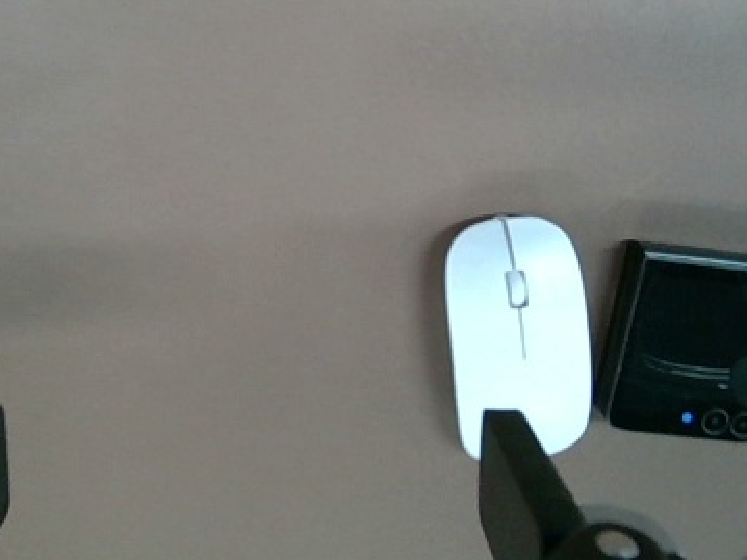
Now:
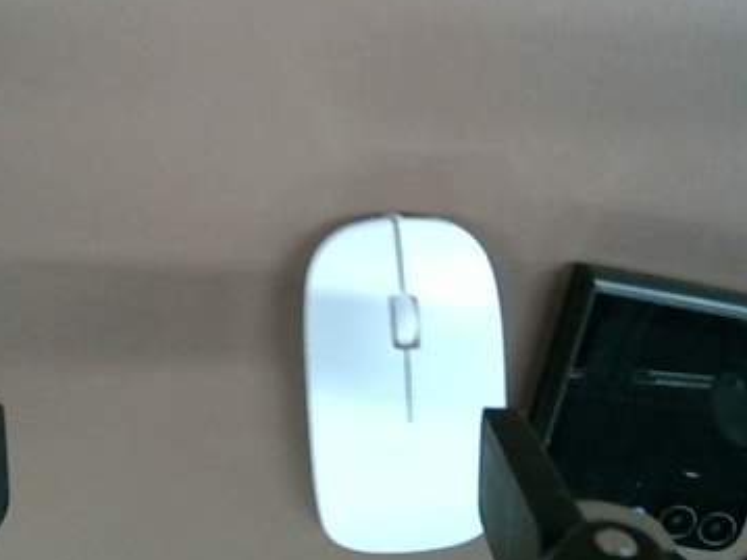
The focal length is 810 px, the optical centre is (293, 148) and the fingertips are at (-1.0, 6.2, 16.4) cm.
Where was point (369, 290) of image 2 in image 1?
[490, 268]
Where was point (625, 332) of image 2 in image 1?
[668, 286]
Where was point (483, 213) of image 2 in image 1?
[562, 209]
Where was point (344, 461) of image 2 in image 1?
[480, 391]
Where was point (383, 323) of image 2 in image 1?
[502, 291]
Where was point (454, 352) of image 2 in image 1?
[552, 307]
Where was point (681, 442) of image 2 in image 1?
[714, 363]
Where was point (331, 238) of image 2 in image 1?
[459, 235]
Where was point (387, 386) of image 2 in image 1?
[507, 334]
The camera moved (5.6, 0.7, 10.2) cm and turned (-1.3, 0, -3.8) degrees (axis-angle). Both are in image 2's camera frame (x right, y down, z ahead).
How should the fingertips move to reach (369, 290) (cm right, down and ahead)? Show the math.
In image 1: (490, 268)
Lens distortion: small
With the camera's turn undone = (490, 268) rotated by (1.3, 0, 3.8) degrees = (482, 262)
Parallax in x = 482 - 369 = 113 px
Pixels from centre = 482 - 293 = 189 px
Depth = (focal length × move right - pixels from centre × move ahead) / parallax = (810 × 5.6 - 189 × 10.2) / 113 = (4536 - 1927.8) / 113 = 2608.2 / 113 = 23.1 cm
Right of the camera = (x - centre x) × depth / focal length = (369 - 293) × 23.1 / 810 = 2.2 cm
Down from the camera = (y - centre y) × depth / focal length = (290 - 148) × 23.1 / 810 = 4.0 cm
From the fingertips = (right, down, depth) - fingertips = (2.2, 4.0, 23.1) - (-1.0, 6.2, 16.4) = (3.2, -2.2, 6.7) cm
Between the fingers? no
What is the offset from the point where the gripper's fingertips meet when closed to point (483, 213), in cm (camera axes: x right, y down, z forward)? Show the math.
In image 1: (562, 209)
Lens distortion: small
With the camera's turn undone = (562, 209) rotated by (1.3, 0, 3.8) degrees = (558, 208)
Parallax in x = 558 - 483 = 75 px
Pixels from centre = 558 - 293 = 265 px
Depth = (focal length × move right - pixels from centre × move ahead) / parallax = (810 × 5.6 - 265 × 10.2) / 75 = (4536 - 2703) / 75 = 1833 / 75 = 24.4 cm
Right of the camera = (x - centre x) × depth / focal length = (483 - 293) × 24.4 / 810 = 5.7 cm
Down from the camera = (y - centre y) × depth / focal length = (213 - 148) × 24.4 / 810 = 2.0 cm
From the fingertips = (right, down, depth) - fingertips = (5.7, 2.0, 24.4) - (-1.0, 6.2, 16.4) = (6.7, -4.2, 8.0) cm
Between the fingers? no
